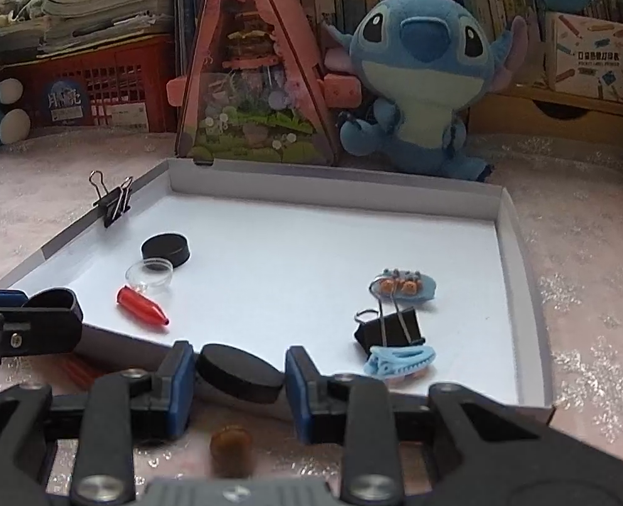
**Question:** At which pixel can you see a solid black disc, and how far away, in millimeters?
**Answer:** 240,373, 141 millimeters

